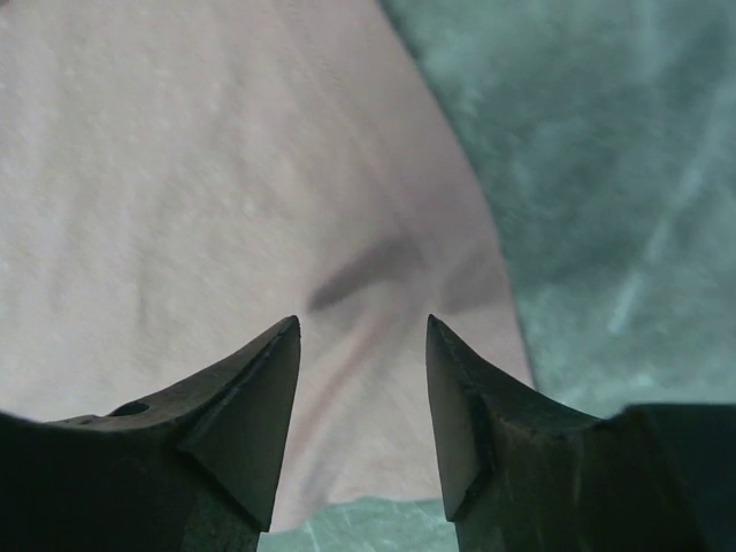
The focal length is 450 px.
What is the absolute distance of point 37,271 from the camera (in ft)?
0.596

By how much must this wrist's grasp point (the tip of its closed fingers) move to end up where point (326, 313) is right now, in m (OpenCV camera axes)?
(-0.014, -0.003, 0.022)

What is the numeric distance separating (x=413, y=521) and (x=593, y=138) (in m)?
0.201

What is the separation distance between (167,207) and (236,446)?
0.335 ft

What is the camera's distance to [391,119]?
13.1cm

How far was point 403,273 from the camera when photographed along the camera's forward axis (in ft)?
0.515

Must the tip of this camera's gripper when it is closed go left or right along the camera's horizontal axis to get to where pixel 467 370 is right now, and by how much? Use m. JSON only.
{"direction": "right", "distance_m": 0.025}

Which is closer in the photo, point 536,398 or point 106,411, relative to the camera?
point 536,398

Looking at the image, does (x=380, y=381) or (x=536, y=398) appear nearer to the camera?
(x=536, y=398)

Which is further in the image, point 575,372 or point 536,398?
point 575,372

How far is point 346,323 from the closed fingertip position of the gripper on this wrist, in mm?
23

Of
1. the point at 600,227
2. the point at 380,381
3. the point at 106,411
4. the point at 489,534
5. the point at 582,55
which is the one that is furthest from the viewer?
the point at 106,411

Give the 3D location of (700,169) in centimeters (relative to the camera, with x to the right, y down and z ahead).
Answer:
(9.1, -2.9, 12.6)

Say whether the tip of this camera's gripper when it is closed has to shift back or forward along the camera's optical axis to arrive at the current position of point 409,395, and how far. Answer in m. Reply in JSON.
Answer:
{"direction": "forward", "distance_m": 0.037}

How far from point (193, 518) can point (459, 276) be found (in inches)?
4.29

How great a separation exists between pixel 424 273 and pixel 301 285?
0.045m

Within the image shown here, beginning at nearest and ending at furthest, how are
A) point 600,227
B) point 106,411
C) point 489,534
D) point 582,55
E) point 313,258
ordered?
1. point 489,534
2. point 582,55
3. point 600,227
4. point 313,258
5. point 106,411

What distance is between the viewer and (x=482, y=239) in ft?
0.480

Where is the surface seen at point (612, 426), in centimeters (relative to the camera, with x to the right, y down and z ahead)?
(2.0, 1.3, 3.7)

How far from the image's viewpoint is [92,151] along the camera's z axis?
15.0cm

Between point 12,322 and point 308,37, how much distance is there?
0.185m

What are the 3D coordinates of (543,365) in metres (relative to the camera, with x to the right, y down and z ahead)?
(0.062, 0.034, 0.168)

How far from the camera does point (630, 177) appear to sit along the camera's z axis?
0.130 m

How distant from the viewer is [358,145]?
0.136 meters

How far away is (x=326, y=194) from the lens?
5.76 inches

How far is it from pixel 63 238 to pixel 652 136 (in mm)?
203

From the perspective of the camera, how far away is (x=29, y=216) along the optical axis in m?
0.168
